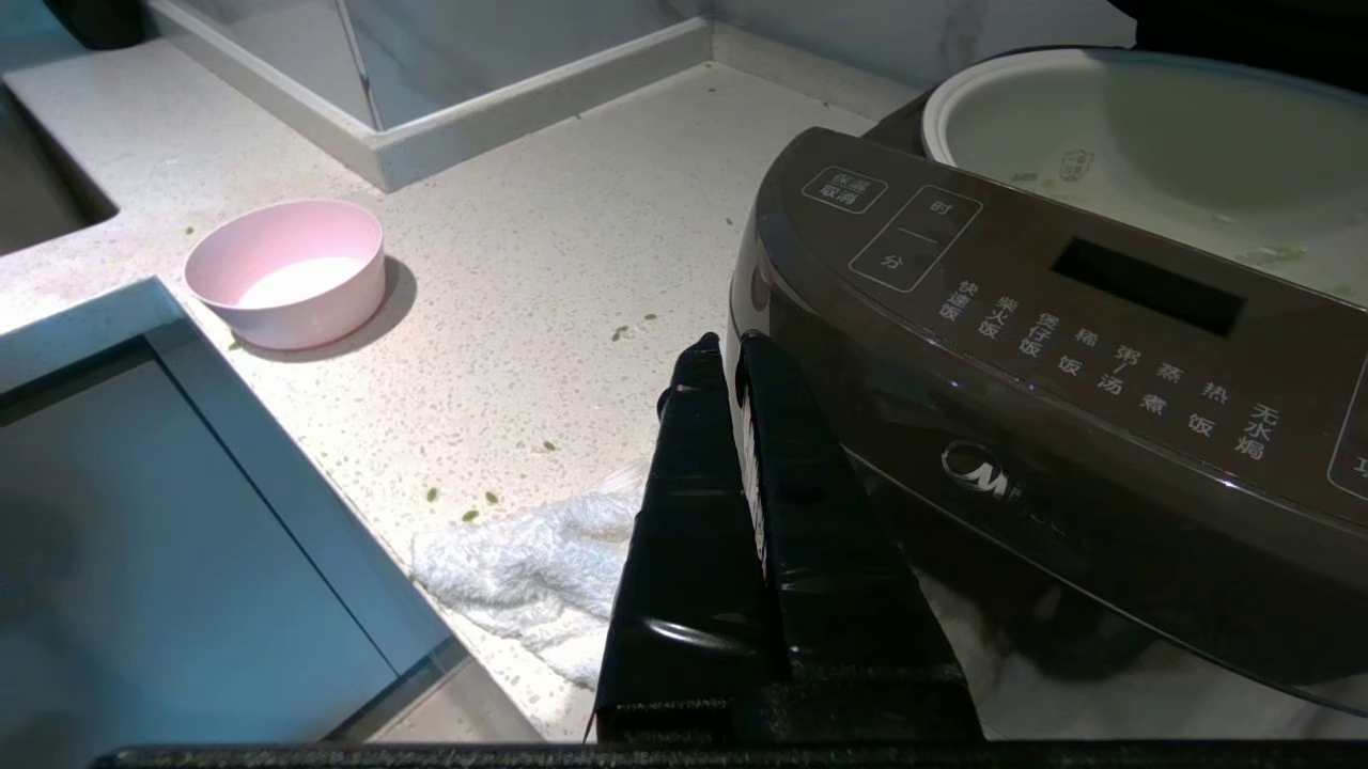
**If the gripper picked up the rice cooker, would it bring it closer to the camera or farther from the camera to place it at the bowl at <286, 265>?**
Farther.

**Taking the white towel at <519, 569> as reference, does the bowl at <286, 265> lie to the right or left of it in the picture?**
Left.

**Does the bowl at <286, 265> span more than 20 cm in width?**
No.

**If the rice cooker stays put, does the white towel at <519, 569> need a nudge closer to the camera or farther from the camera to meet it?**
Closer.

**Getting the rice cooker to the white towel at <519, 569> means moving it which way on screen, right or left?**
Left.

**Down or up in the picture: which way must the bowl at <286, 265> go to end up at the white towel at <519, 569>?**
Down.

